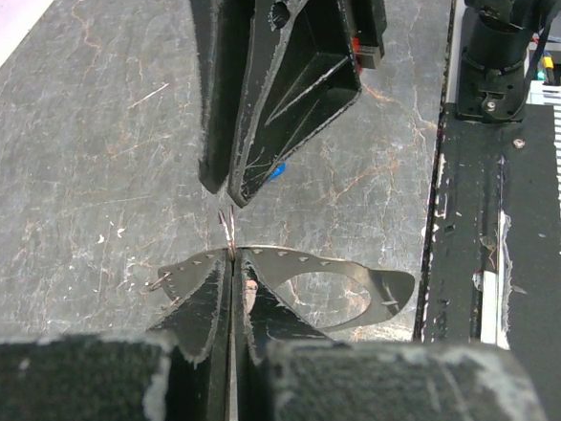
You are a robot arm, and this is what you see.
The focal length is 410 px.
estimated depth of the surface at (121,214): 48 cm
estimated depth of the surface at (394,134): 50 cm
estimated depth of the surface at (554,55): 53 cm
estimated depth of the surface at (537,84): 52 cm
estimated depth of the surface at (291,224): 45 cm
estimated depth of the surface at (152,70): 61 cm
